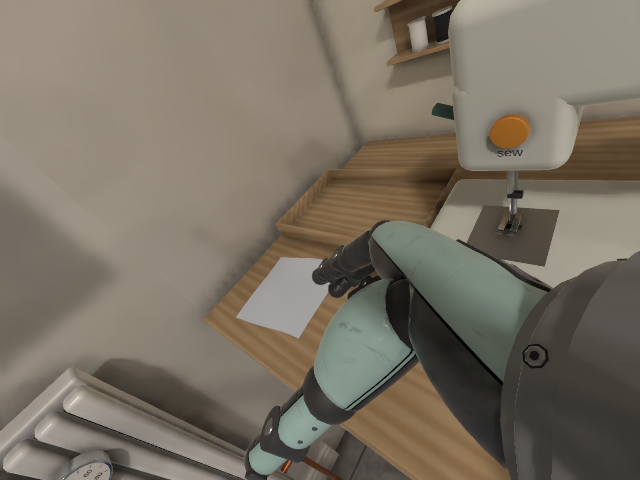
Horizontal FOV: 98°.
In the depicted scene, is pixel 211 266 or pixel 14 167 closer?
pixel 14 167

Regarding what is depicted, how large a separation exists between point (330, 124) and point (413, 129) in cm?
20.4

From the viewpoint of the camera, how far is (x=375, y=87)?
660mm

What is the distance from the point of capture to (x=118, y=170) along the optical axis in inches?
15.89

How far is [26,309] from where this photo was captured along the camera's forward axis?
35.6 centimetres

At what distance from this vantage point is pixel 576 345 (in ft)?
0.128

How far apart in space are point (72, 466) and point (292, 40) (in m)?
0.766

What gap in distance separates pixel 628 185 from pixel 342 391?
36.9 cm

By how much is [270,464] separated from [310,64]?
71.0 cm

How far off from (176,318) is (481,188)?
1.721 feet

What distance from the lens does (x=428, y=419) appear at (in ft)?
0.866

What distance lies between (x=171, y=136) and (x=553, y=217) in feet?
1.713

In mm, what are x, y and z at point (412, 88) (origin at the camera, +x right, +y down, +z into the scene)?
(203, -332, 614)

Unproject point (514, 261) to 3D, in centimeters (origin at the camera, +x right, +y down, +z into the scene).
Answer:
(18.7, 2.1, 26.9)

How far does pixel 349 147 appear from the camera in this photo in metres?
0.778

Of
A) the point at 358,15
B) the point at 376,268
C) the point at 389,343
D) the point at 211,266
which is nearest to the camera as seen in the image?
the point at 389,343

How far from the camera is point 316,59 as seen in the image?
642 millimetres

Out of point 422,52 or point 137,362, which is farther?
point 422,52

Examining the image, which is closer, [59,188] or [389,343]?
[389,343]

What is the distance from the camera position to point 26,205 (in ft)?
1.122

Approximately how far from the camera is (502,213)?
31.7 cm

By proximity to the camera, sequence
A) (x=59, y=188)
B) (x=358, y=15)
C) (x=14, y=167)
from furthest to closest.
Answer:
(x=358, y=15) > (x=59, y=188) > (x=14, y=167)

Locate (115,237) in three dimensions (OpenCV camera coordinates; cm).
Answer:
(-30.2, -0.4, 41.3)
